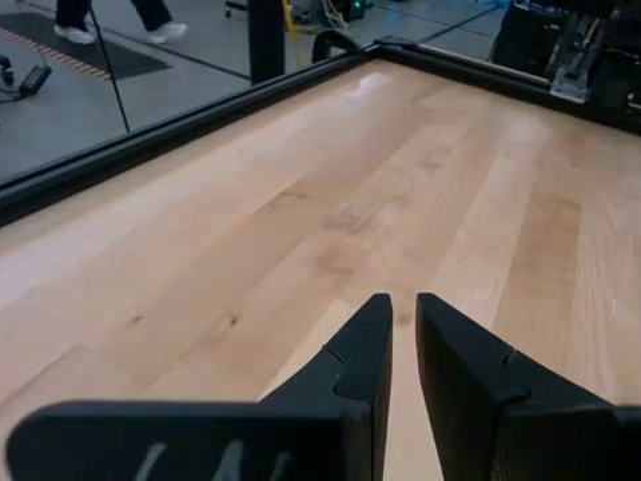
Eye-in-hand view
[request] Between point x=16, y=78 and point x=84, y=136, what's the distance, in mm? A rough figure will do. Return JSON.
[reply] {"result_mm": 819}
[request] Checking: how far is point x=617, y=24 from my camera right now, in mm? A rough figure will do. Return JSON.
[reply] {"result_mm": 548}
[request] Can you tell how far point x=200, y=91 is from the camera, in mm? A rough figure will do. Return JSON.
[reply] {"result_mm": 2800}
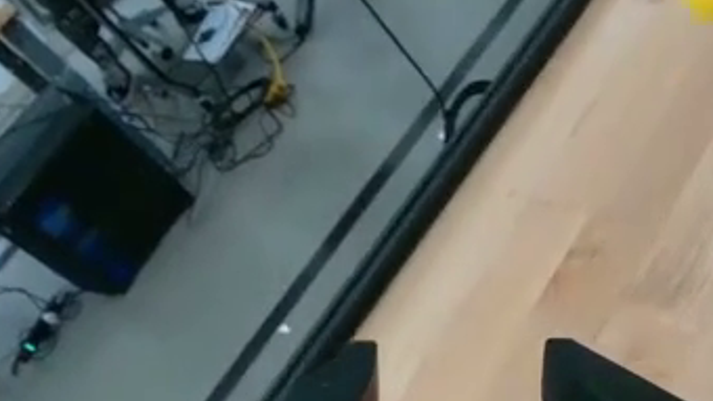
[request] Between point x=248, y=322 and point x=697, y=59, what's the distance, in mm? A rough figure will do. Return JSON.
[reply] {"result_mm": 1669}
[request] Checking: how far is point x=22, y=284 from my camera right now, in mm? A rough figure will do. Return JSON.
[reply] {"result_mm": 2835}
[request] Can you tell how far point x=219, y=120 is from the camera, in mm? A rough figure will do. Return JSON.
[reply] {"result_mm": 2831}
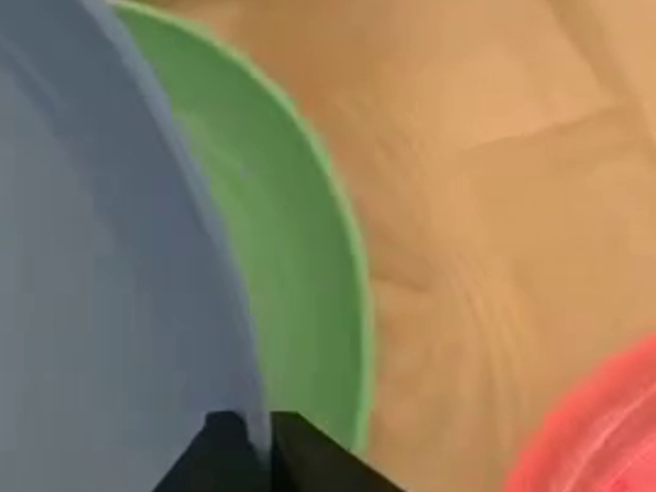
[request] Between point x=292, y=184 and point x=339, y=402, what's the distance, in mm? A rough figure will do. Return JSON.
[reply] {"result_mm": 53}
[request] Checking: how far is point x=422, y=365 from my camera right now, in mm? A rough figure will do. Return JSON.
[reply] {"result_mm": 208}
[request] Can you tell how far point x=434, y=282 is from the camera, in mm? A rough figure will do. Return JSON.
[reply] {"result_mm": 221}
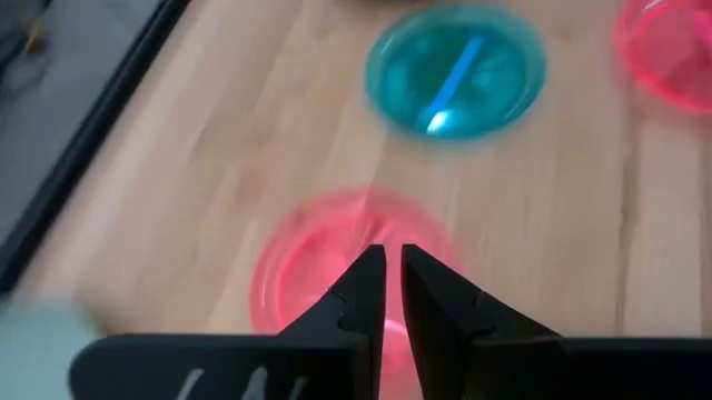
[request] Between point x=504, y=190 and point x=313, y=271, what's the distance, in mm? A rough figure will do. Return JSON.
[reply] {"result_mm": 163}
[request] Checking: how far is point x=512, y=268 from my camera right now, in mm? A rough figure will do. Return JSON.
[reply] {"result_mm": 258}
[request] Can you tell how far point x=504, y=190 is from the camera, in mm? A rough figure will do. Return JSON.
[reply] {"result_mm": 281}
